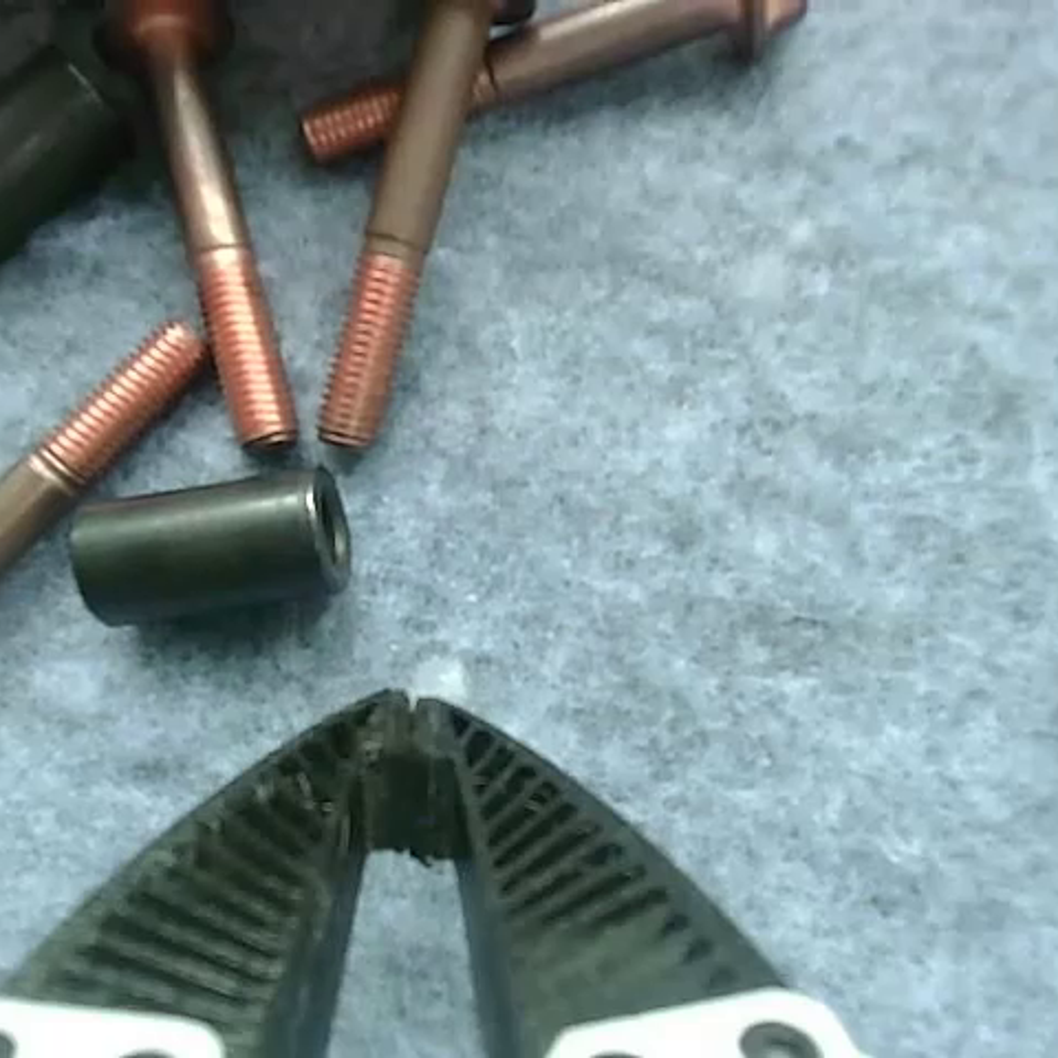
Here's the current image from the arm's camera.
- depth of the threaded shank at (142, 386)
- 146 millimeters from the camera.
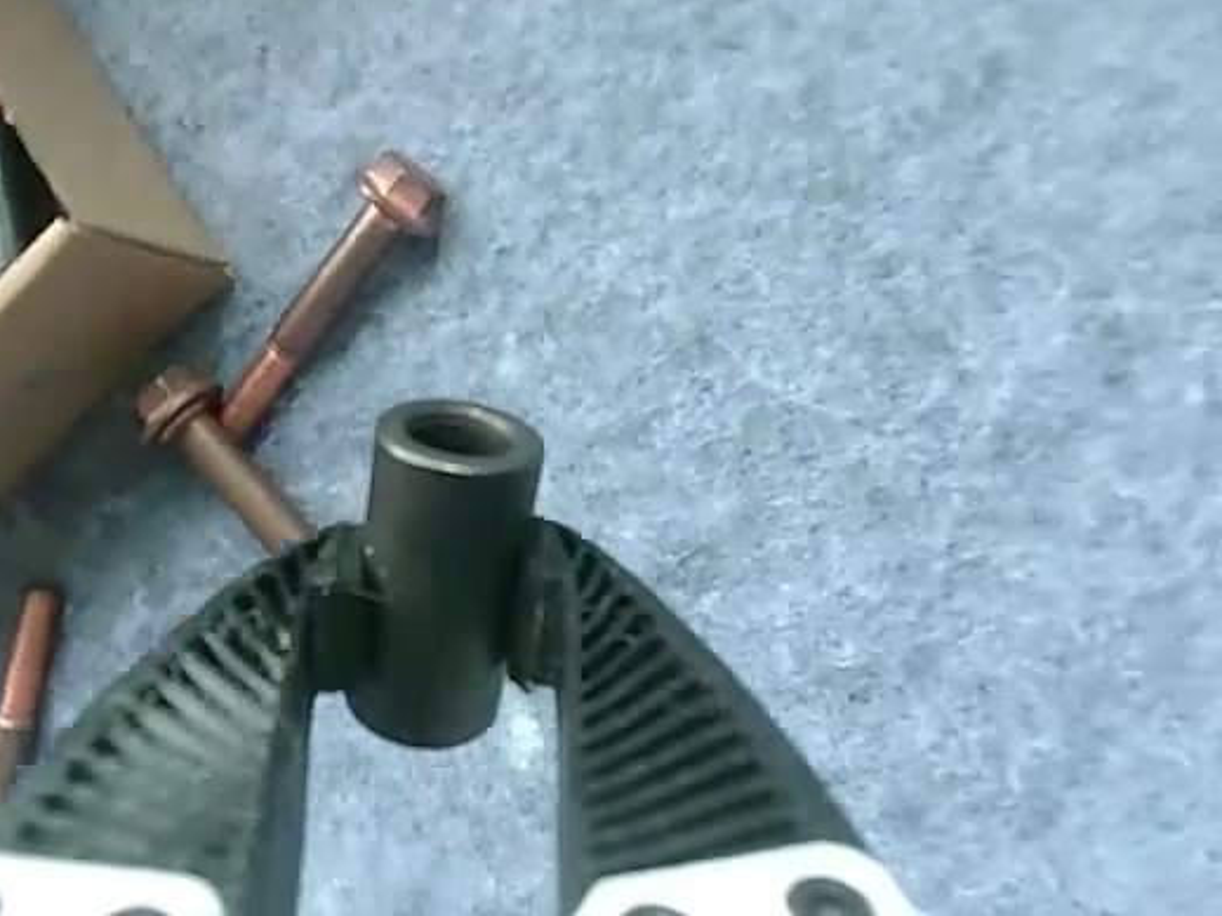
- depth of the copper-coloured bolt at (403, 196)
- 207 millimeters from the camera.
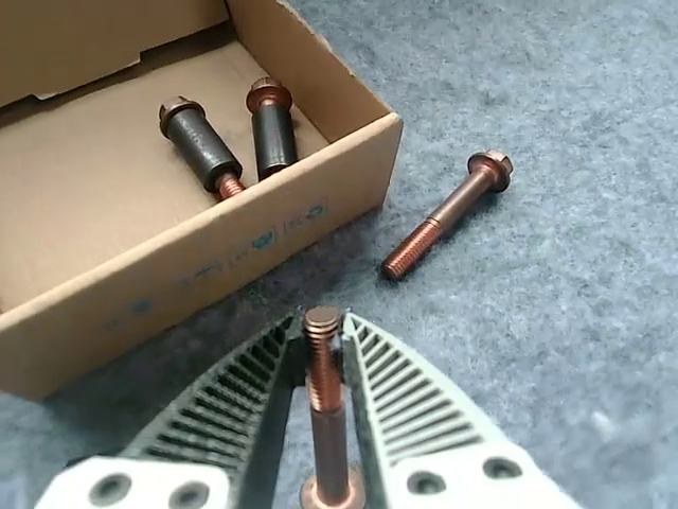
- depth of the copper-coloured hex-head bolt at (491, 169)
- 205 millimeters from the camera.
